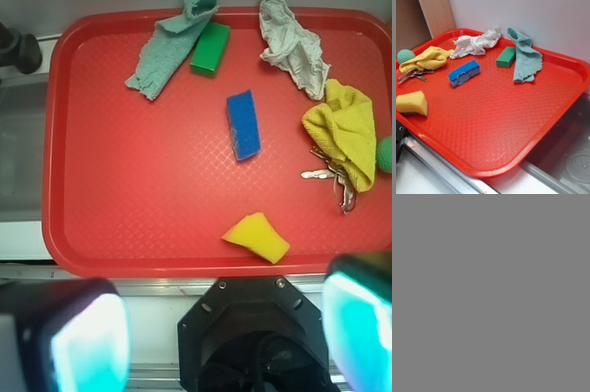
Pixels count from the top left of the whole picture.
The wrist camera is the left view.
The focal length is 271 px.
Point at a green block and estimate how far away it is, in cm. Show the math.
Pixel: (210, 49)
Edges: (200, 75), (219, 23)
Apparent span = √((219 − 200)² + (75 − 23)²) = 55 px
Actual span ≈ 6.4 cm
Depth = focal length × actual span / apparent span = 271 × 6.4 / 55 = 31.5 cm
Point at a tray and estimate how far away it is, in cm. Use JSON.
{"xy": [144, 204], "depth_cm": 28.5}
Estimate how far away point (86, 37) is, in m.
0.297
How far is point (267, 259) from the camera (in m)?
0.271
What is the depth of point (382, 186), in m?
0.297
